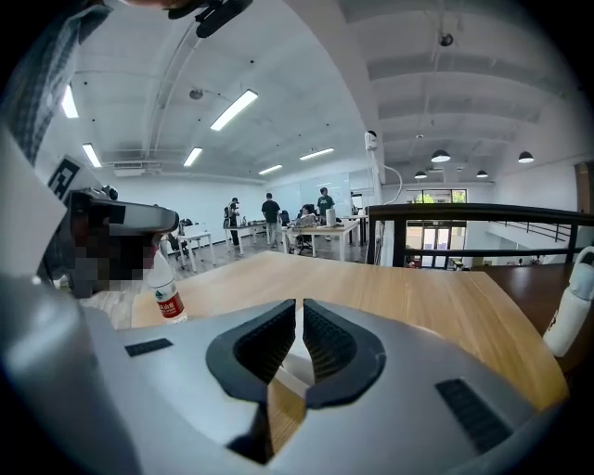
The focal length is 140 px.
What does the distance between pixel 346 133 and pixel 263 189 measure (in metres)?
4.38

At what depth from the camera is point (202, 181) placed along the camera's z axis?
4808mm

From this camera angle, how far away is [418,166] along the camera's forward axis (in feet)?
13.68

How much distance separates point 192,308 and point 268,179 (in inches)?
249.77

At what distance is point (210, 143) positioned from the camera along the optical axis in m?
3.73

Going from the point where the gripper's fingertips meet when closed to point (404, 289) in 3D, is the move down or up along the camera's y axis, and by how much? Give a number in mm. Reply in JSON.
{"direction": "down", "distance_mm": 123}

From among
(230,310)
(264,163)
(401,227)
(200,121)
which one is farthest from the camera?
(264,163)

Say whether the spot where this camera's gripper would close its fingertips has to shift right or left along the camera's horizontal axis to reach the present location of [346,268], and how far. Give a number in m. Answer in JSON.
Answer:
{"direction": "right", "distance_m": 0.227}

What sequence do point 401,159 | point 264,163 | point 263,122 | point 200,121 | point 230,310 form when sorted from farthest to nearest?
point 264,163 > point 401,159 > point 263,122 > point 200,121 > point 230,310

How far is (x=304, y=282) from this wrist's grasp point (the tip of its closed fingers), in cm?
41.8

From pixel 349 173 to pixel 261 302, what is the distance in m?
5.44

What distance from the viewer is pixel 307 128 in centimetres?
376.0

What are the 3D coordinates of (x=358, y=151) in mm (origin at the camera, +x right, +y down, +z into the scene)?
(2281, -2998, 4434)

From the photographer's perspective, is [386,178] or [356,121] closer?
[356,121]

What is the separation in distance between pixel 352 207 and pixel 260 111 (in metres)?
4.14

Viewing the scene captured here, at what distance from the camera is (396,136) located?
3424 mm

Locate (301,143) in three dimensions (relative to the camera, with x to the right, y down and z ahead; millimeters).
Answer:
(188, -3319, 4612)

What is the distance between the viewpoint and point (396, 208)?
1.936 ft

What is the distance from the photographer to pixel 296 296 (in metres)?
0.42

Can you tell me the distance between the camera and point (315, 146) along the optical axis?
186.41 inches

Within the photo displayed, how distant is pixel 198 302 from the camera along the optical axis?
0.38 meters

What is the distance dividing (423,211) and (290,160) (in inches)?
230.15

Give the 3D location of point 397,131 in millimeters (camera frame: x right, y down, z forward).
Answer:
(3128, -3163, 3171)

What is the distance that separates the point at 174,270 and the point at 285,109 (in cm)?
477.6

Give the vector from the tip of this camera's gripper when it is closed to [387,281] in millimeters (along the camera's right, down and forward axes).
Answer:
(325, 113, 318)

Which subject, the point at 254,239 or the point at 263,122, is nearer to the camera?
the point at 263,122

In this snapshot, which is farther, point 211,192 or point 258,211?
point 258,211
